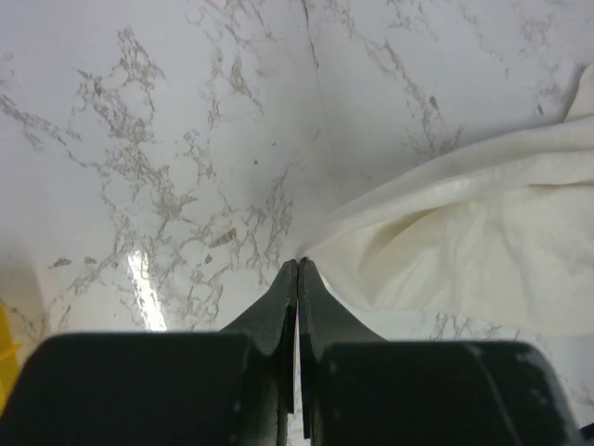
**Question:** From the camera's viewpoint, is the surface at (494, 98) closer in than the surface at (265, 139)?
**Answer:** No

**Question:** From the camera's viewpoint, is the surface at (23, 285) closer in than the cloth at (464, 232)?
**Answer:** Yes

**Question:** How far into the scene is the surface at (419, 268), counting from the camera?
**Answer:** 33.1 cm

**Question:** Tell me the distance from the viewpoint to the surface at (435, 231).
**Answer:** 31.9 cm

**Question:** The surface at (191, 115) — depth?
**Answer:** 30.3 cm

**Question:** Is it more than 20 cm from the camera to the surface at (331, 190)?
**Answer:** Yes

**Question:** Taking depth into account, what's the distance between the surface at (23, 285) and the cloth at (464, 232)?
**Answer:** 36.8 cm

**Question:** What is the distance between the surface at (419, 268) and the surface at (435, 231), measured point to point?
**Answer:** 3.7 cm

